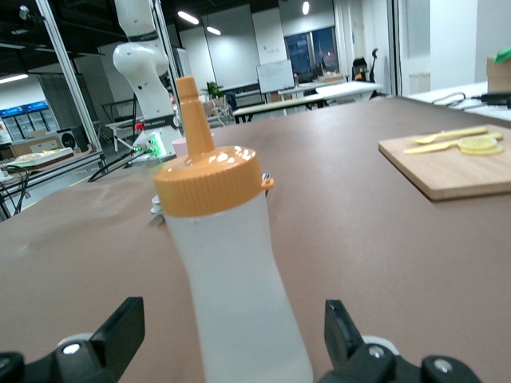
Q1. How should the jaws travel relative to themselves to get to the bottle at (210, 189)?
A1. 0.9 centimetres left, 6.5 centimetres up and 2.8 centimetres back.

